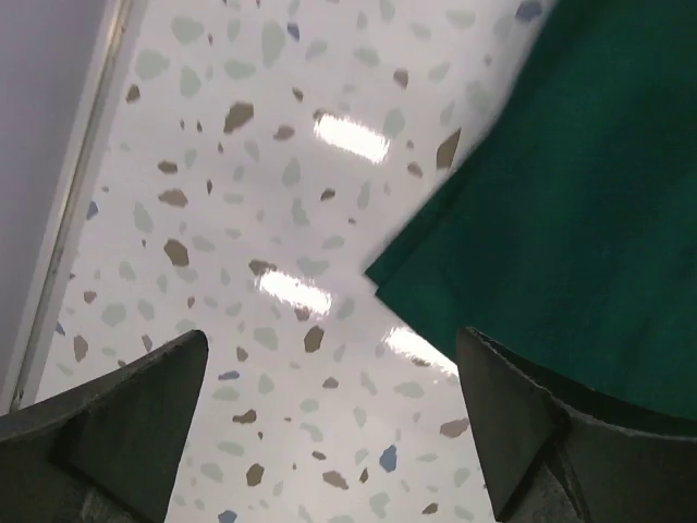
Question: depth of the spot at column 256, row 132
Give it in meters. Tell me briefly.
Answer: Looks like 0.276 m.

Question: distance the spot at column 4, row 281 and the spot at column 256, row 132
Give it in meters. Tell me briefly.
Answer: approx 0.231 m

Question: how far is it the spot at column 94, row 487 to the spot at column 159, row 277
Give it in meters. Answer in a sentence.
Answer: They're about 0.239 m apart.

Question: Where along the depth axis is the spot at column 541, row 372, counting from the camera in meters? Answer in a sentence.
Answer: The camera is 0.101 m from the spot at column 541, row 372.

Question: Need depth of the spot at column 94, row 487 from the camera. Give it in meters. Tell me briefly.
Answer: Maybe 0.082 m.

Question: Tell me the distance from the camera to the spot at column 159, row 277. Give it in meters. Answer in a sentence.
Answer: It's roughly 0.301 m from the lens.

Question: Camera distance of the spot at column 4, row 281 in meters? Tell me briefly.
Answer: Approximately 0.321 m.

